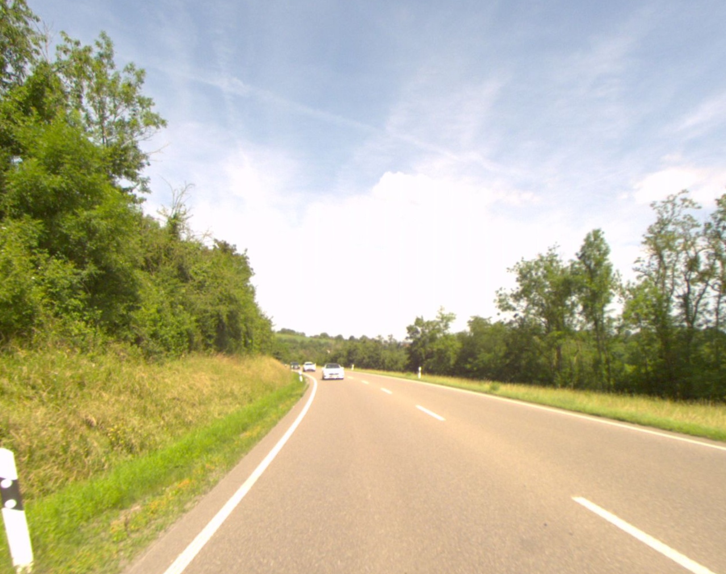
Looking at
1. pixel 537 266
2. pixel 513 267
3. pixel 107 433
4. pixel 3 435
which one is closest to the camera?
pixel 3 435

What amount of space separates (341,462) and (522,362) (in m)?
60.2

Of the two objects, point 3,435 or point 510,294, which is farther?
point 510,294

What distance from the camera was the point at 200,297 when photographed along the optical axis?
2652cm

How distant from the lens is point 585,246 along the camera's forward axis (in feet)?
163

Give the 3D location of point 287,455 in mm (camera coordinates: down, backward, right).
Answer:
(3110, -9111, -1393)

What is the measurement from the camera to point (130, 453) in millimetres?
9015

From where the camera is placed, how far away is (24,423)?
8152 millimetres

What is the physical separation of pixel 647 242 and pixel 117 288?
4025 centimetres

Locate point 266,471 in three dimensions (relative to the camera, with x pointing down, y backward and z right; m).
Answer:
(2.91, -7.73, -1.52)

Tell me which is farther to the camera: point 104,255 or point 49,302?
point 104,255

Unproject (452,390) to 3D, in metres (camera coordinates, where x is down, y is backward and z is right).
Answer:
(5.50, -26.55, 4.67)

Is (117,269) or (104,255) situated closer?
(117,269)

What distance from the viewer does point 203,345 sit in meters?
26.0

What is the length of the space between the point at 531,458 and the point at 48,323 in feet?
39.4

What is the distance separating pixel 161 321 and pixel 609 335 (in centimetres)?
4219

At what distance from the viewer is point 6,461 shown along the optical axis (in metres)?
6.67

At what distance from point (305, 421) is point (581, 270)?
40406mm

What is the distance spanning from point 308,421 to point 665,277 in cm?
4007

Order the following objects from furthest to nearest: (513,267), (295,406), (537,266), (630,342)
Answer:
(513,267) → (537,266) → (630,342) → (295,406)

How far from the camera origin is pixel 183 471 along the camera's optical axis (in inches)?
308

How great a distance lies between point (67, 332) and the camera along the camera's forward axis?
12.4 metres

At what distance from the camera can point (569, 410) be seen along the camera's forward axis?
1532 centimetres
